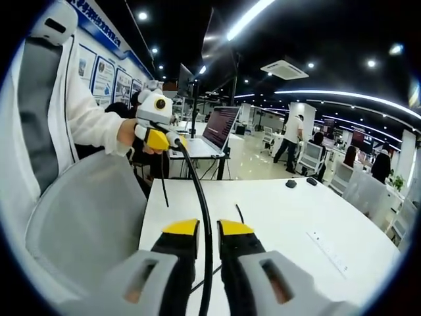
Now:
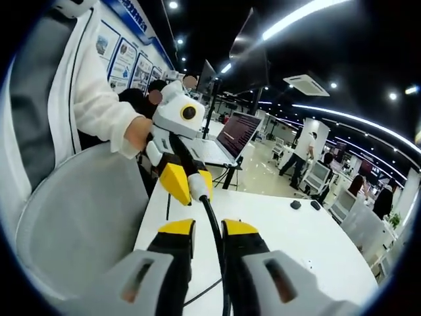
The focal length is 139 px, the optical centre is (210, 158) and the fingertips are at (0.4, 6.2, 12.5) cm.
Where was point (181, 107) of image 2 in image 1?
[154, 101]
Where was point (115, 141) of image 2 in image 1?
[109, 145]
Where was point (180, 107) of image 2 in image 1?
[153, 101]
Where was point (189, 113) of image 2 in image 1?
[161, 104]
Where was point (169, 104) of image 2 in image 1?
[145, 101]
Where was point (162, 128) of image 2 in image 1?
[143, 118]
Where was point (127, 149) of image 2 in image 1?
[120, 148]
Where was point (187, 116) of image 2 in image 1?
[159, 106]
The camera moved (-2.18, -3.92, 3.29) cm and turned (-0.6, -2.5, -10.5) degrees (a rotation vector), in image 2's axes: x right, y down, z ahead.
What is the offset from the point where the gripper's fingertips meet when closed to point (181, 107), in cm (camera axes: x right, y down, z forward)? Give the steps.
Match in image 1: (154, 101)
Lens distortion: too large to triangulate
Depth by eye ≈ 20.1 cm
Right of the camera ≈ -4.3 cm
Down from the camera ≈ -7.9 cm
From the fingertips = (right, down, depth) − fingertips = (-4.3, -7.9, 20.1) − (0.4, 6.2, 12.5) = (-4.7, -14.1, 7.6) cm
Between the fingers? no
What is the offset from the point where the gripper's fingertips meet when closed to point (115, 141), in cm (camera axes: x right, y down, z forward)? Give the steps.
Match in image 1: (109, 145)
Lens distortion: too large to triangulate
Depth by eye ≈ 23.5 cm
Right of the camera ≈ -19.3 cm
Down from the camera ≈ -3.5 cm
From the fingertips = (right, down, depth) − fingertips = (-19.3, -3.5, 23.5) − (0.4, 6.2, 12.5) = (-19.7, -9.7, 11.0) cm
Between the fingers? no
